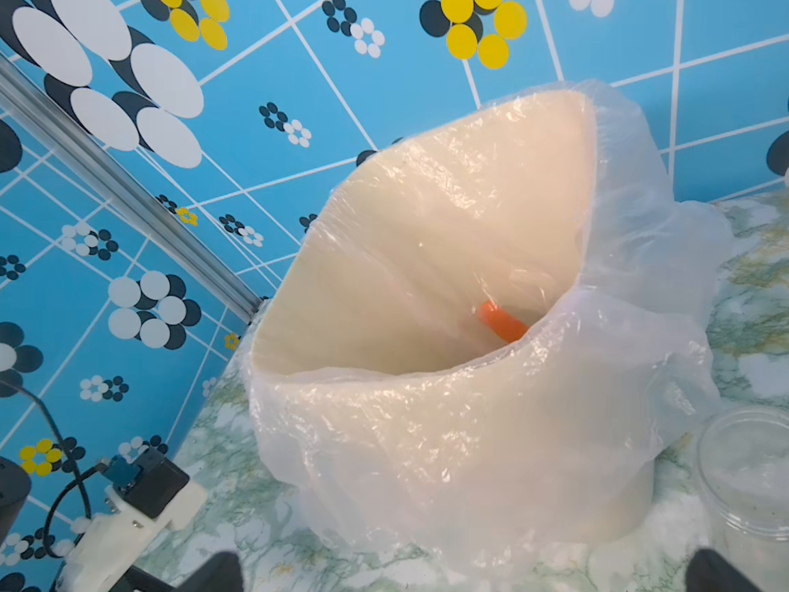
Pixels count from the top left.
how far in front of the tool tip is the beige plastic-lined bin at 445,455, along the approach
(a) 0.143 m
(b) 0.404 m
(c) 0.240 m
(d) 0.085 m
(d) 0.085 m
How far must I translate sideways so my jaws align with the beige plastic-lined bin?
left 0.004 m
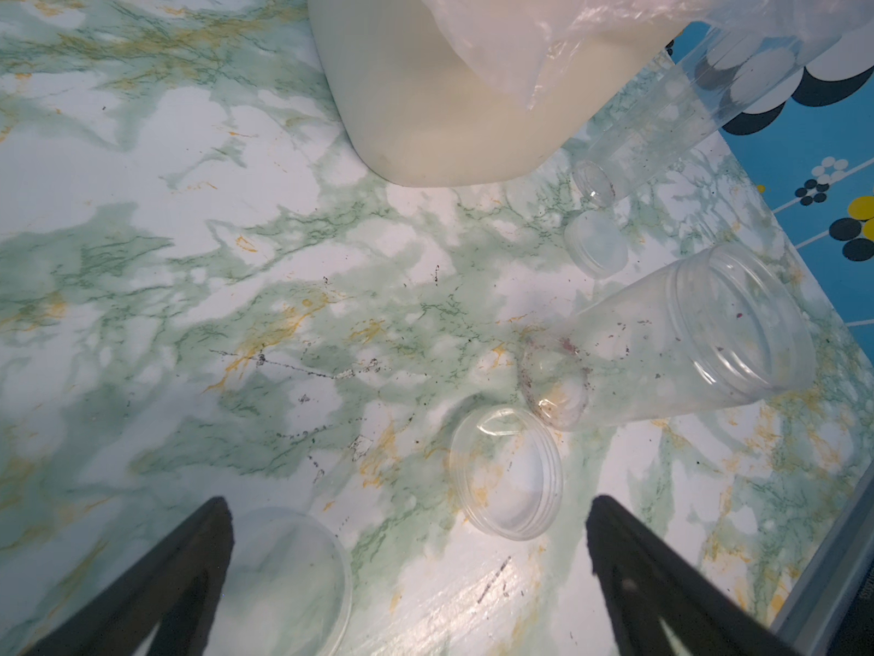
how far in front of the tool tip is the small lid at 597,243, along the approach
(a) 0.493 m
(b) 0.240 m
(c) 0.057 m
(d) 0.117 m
(b) 0.240 m
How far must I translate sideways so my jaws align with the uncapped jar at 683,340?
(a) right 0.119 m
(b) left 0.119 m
(a) right 0.119 m
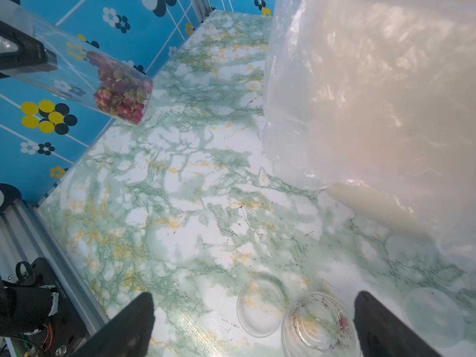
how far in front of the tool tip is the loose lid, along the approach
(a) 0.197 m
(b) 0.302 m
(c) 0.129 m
(c) 0.129 m
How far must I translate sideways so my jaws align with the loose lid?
right 0.014 m
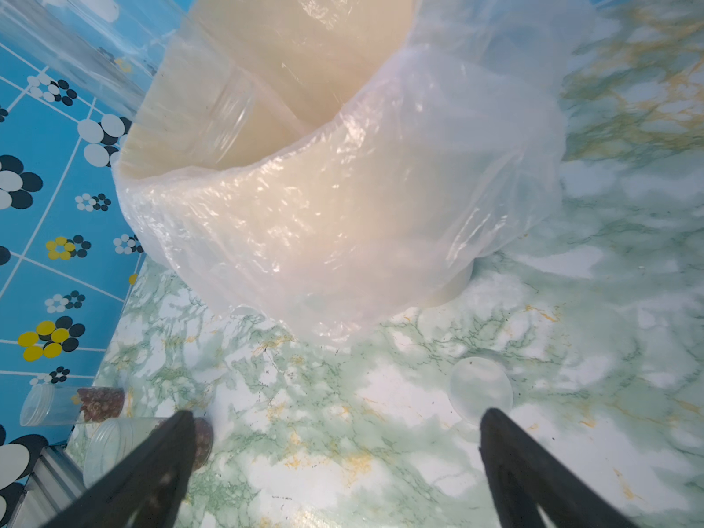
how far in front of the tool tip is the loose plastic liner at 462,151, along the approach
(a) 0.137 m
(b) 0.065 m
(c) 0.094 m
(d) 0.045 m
(d) 0.045 m
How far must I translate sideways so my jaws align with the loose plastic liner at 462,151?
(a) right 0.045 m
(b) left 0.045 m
(a) right 0.045 m
